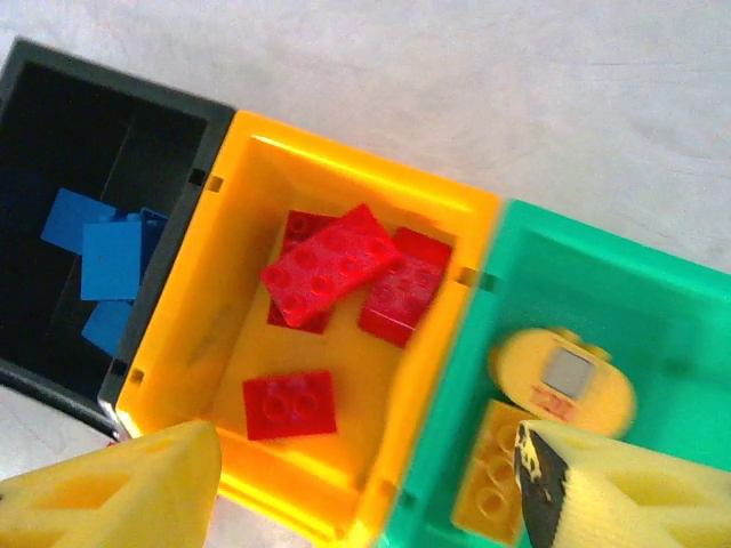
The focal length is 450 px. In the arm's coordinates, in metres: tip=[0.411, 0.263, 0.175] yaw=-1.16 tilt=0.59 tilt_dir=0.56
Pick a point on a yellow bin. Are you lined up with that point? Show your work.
Yellow bin: pixel (366, 183)
Going straight down, the gripper lands at: (391, 382)
Error right in the image ≈ -0.008 m
Error up in the image ≈ 0.086 m
Image right, in the arm's axes = (cos(yaw), sin(yaw)) = (cos(-1.16), sin(-1.16)) = (0.399, -0.917)
Image up, in the arm's axes = (-sin(yaw), cos(yaw)) = (0.917, 0.399)
Move = error right · image right + error up · image up = -0.008 · (0.399, -0.917) + 0.086 · (0.917, 0.399) = (0.076, 0.042) m
New position = tip + move = (0.411, 0.263) + (0.076, 0.042) = (0.487, 0.305) m
Distance to move = √(0.076² + 0.042²) = 0.087 m
Lined up (within 0.02 m)? 0.087 ≥ 0.02, so no
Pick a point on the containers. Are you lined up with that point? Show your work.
Containers: pixel (621, 280)
Going straight down, the gripper lands at: (391, 382)
Error right in the image ≈ 0.098 m
Error up in the image ≈ 0.044 m
Image right, in the arm's axes = (cos(yaw), sin(yaw)) = (cos(-1.16), sin(-1.16)) = (0.399, -0.917)
Image up, in the arm's axes = (-sin(yaw), cos(yaw)) = (0.917, 0.399)
Move = error right · image right + error up · image up = 0.098 · (0.399, -0.917) + 0.044 · (0.917, 0.399) = (0.079, -0.072) m
New position = tip + move = (0.411, 0.263) + (0.079, -0.072) = (0.490, 0.191) m
Distance to move = √(0.079² + (-0.072)²) = 0.107 m
Lined up (within 0.02 m)? 0.107 ≥ 0.02, so no
